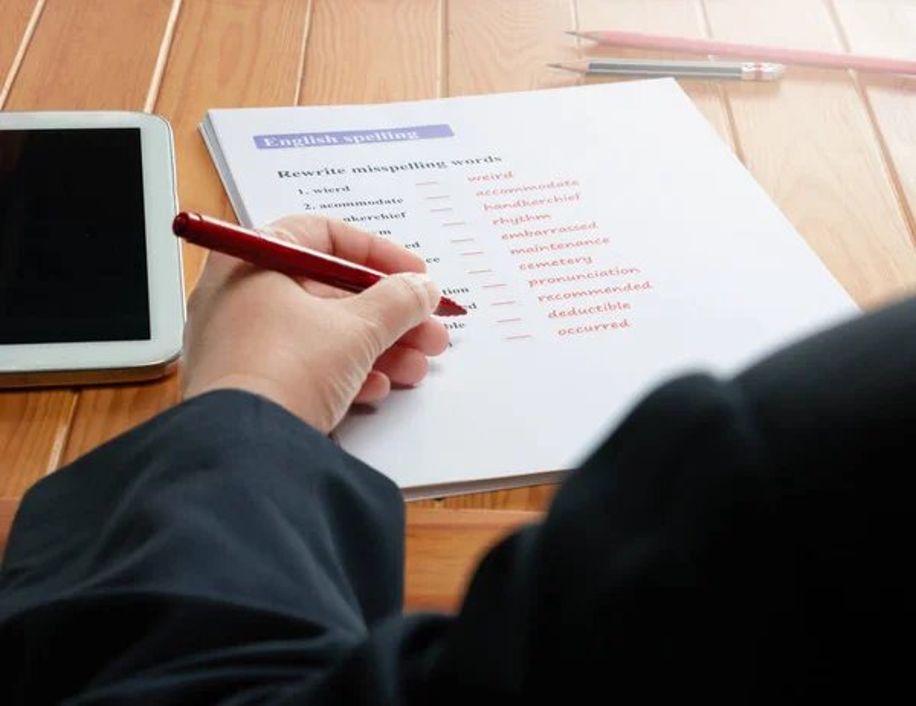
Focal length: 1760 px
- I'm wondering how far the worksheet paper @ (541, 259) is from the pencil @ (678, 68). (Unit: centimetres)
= 18.8
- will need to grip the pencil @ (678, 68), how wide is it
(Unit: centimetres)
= 0.8
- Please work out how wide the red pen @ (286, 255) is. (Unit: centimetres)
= 1.1
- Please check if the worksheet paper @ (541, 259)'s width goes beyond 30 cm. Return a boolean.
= False
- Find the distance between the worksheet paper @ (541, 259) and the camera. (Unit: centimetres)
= 73.3
